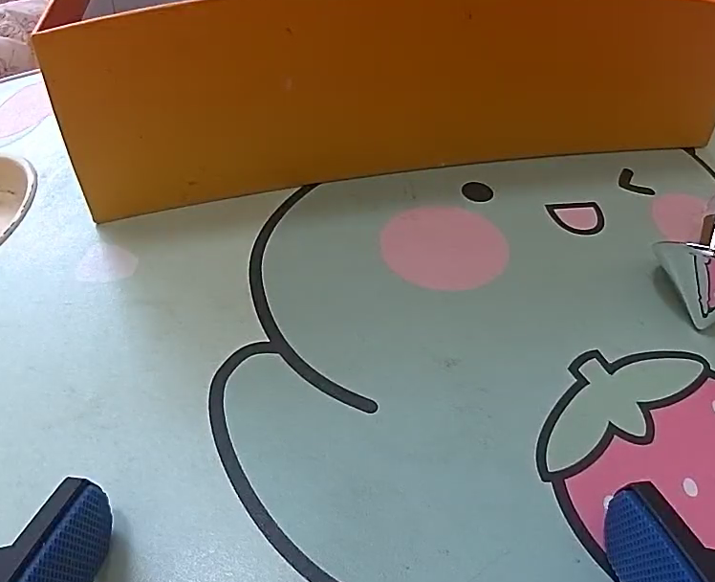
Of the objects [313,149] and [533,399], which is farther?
[313,149]

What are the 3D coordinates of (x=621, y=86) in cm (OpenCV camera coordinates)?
(9.1, -7.1, 18.0)

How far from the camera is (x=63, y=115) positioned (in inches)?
5.63

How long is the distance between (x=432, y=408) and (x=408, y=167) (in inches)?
3.53

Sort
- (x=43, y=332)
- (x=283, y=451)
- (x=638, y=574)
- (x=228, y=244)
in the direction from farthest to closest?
(x=228, y=244), (x=43, y=332), (x=283, y=451), (x=638, y=574)

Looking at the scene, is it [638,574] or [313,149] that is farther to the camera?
[313,149]

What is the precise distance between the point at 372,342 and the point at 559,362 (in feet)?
0.155

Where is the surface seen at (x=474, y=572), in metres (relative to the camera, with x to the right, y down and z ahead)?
(0.023, 0.055, 0.105)

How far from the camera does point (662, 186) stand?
0.194 meters

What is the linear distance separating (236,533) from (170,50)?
117 mm

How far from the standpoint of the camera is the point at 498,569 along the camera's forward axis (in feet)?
0.345

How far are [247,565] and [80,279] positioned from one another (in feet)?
0.323

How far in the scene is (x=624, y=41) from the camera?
16.5 centimetres

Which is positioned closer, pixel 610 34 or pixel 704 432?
pixel 704 432

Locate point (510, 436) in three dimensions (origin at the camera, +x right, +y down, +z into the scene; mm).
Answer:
(34, 32, 126)

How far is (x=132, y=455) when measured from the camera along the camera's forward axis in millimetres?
121

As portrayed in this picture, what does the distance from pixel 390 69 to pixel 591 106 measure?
0.076m

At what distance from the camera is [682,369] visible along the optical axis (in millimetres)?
138

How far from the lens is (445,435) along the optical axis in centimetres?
12.6

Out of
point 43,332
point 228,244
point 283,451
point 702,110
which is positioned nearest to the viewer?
point 283,451

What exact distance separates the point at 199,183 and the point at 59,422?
0.275 ft

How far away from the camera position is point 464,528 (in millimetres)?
111

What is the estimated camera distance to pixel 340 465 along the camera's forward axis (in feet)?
0.398
